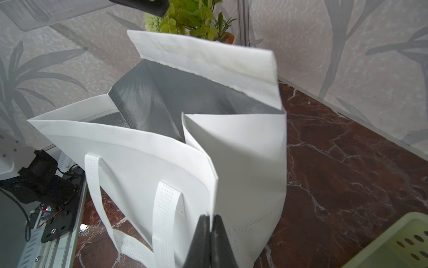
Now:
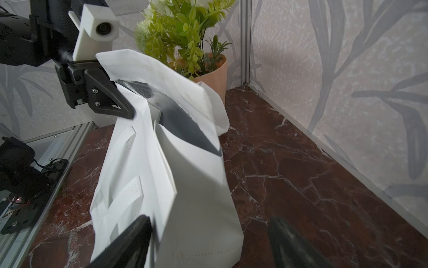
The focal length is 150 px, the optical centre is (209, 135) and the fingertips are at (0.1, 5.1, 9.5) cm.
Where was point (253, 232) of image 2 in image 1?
[290, 196]
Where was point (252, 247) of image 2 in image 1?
[292, 209]
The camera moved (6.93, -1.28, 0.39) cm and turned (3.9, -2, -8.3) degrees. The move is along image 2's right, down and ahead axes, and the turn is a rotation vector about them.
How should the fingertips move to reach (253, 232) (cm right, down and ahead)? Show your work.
Match in image 1: (290, 196)
Lens distortion: small
Without the rotation = (290, 196) rotated by (-3.9, 2, 8.3) degrees = (289, 222)
Parallax in x = 289 - 253 = 36 px
Pixels from centre = 289 - 209 = 80 px
Depth = (focal length × move right - pixels from centre × move ahead) / parallax = (150 × 6.93 - 80 × 0.39) / 36 = (1039.5 - 31.2) / 36 = 1008.3 / 36 = 28.0 cm
Right of the camera ≈ 8.3 cm
Down from the camera ≈ 16.9 cm
From the fingertips = (right, down, depth) - fingertips = (8.3, 16.9, 28.0) - (0.1, 5.1, 9.5) = (8.2, 11.8, 18.5) cm
Is that point where the fingertips would close? no
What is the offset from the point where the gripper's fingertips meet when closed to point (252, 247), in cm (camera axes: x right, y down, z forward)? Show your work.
Match in image 1: (292, 209)
Lens distortion: small
Without the rotation = (292, 209) rotated by (-3.9, 2, 8.3) degrees = (289, 236)
Parallax in x = 289 - 252 = 37 px
Pixels from centre = 289 - 209 = 80 px
Depth = (focal length × move right - pixels from centre × move ahead) / parallax = (150 × 6.93 - 80 × 0.39) / 37 = (1039.5 - 31.2) / 37 = 1008.3 / 37 = 27.3 cm
Right of the camera ≈ 7.9 cm
Down from the camera ≈ 19.0 cm
From the fingertips = (right, down, depth) - fingertips = (7.9, 19.0, 27.3) - (0.1, 5.1, 9.5) = (7.8, 13.9, 17.8) cm
Is that point where the fingertips would close? no
